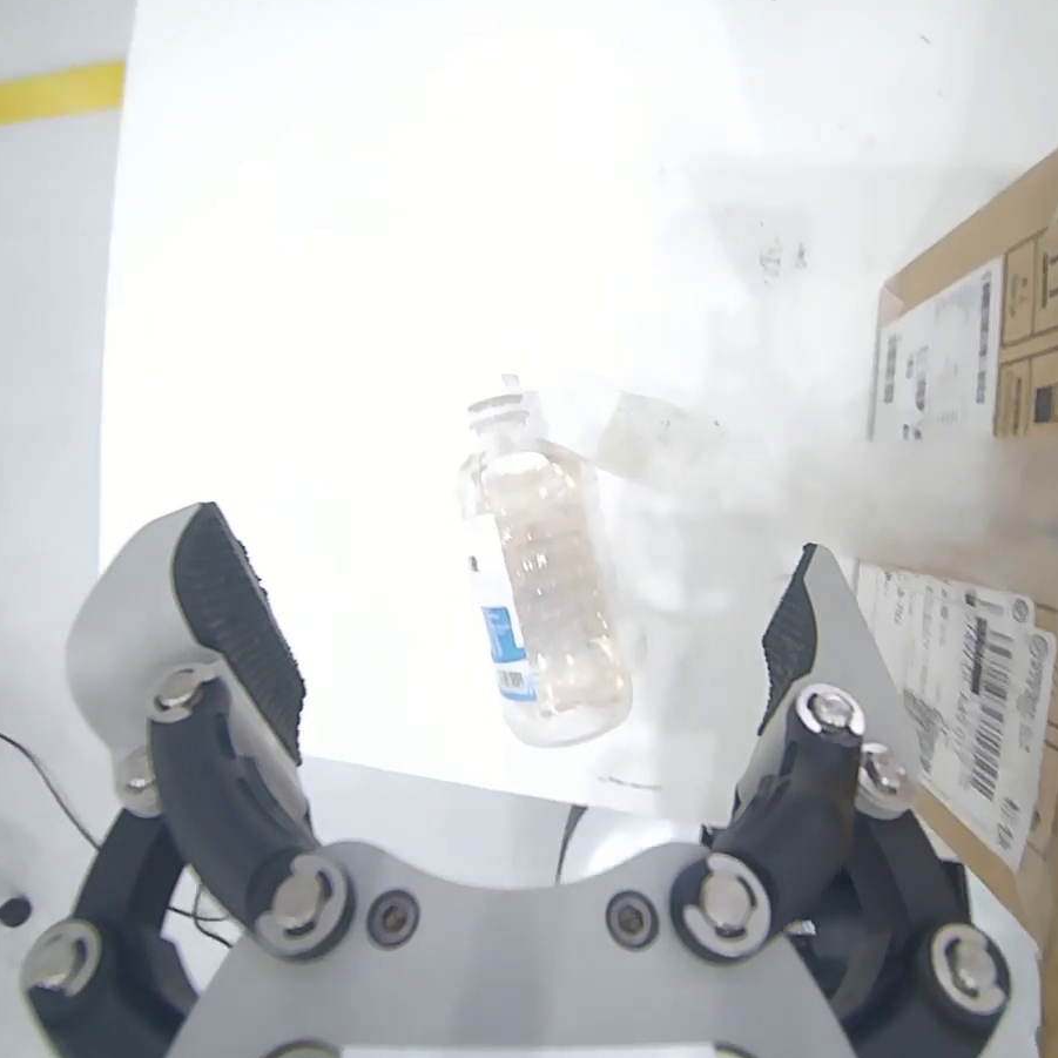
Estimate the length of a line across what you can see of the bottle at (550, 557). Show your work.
True span ≈ 6.9 cm
Endpoints: (470, 572), (601, 548)
Span in pixels = √((601 - 470)² + (572 - 548)²) = 133 px
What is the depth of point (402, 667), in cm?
33.9
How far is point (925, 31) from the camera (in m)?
0.265
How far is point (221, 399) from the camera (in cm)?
34.6
